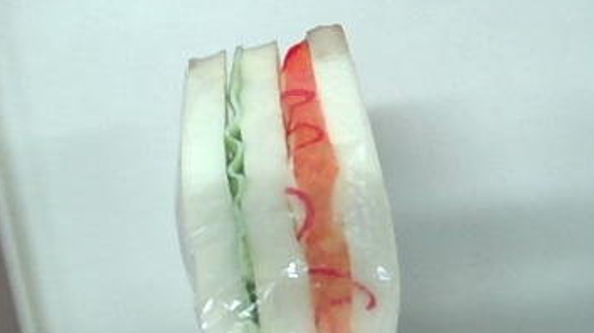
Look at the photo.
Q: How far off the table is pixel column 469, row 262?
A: Around 0 centimetres.
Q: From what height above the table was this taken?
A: Around 32 centimetres.
